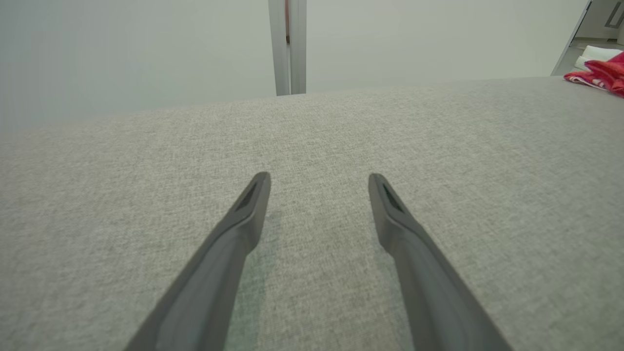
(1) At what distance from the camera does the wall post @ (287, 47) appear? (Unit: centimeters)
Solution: The wall post @ (287, 47) sits about 53.1 cm away.
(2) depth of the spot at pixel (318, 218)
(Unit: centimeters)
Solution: About 11.3 cm from the camera.
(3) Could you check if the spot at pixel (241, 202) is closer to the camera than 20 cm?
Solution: yes
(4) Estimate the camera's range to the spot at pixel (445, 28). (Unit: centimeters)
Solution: 60.9 cm from the camera.
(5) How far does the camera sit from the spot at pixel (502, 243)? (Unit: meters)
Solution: The camera is 0.102 m from the spot at pixel (502, 243).
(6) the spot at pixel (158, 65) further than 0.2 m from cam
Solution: yes
